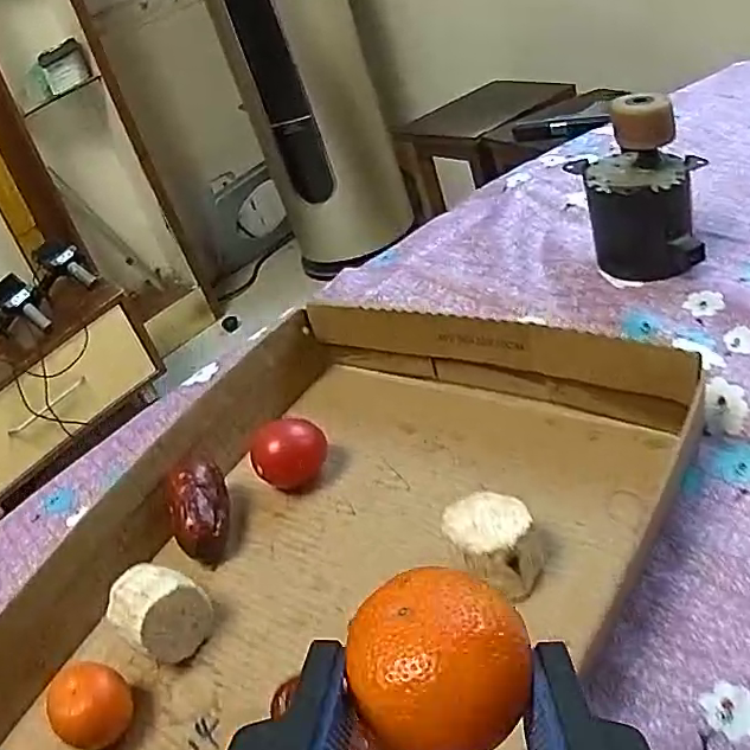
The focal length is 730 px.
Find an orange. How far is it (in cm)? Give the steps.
Pixel: (436, 645)
Edges: (346, 665), (531, 665)
Span in pixels = 531 − 346 = 185 px
True span ≈ 2.9 cm
Depth = focal length × true span ÷ span in pixels = 730 × 2.9 ÷ 185 = 11.4 cm
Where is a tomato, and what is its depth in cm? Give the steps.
Pixel: (284, 453)
Edges: (255, 435), (322, 469)
Span in pixels = √((322 − 255)² + (469 − 435)²) = 75 px
True span ≈ 3.2 cm
Depth = focal length × true span ÷ span in pixels = 730 × 3.2 ÷ 75 = 31.1 cm
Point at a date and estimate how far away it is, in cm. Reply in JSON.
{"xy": [192, 489], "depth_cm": 29.2}
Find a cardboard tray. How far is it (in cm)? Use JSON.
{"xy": [429, 410], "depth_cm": 32.9}
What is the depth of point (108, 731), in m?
0.229
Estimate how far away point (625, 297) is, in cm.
35.1
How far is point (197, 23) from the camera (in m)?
1.734
